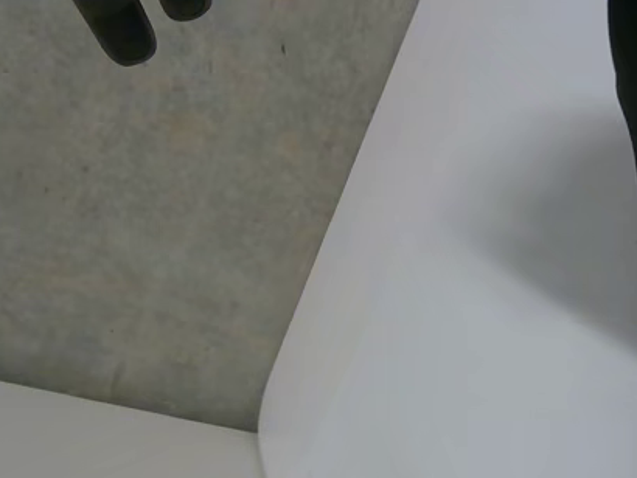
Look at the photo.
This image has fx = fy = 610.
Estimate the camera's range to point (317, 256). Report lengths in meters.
Depth: 0.582 meters.
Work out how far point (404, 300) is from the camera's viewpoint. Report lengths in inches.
Depth: 14.8 inches.
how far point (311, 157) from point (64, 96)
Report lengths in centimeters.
About 21.2 centimeters.
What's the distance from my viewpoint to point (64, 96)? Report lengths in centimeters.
50.8 centimeters from the camera.
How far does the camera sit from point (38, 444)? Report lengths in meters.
It's roughly 0.484 meters from the lens.
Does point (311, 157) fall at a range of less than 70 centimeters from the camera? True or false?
true
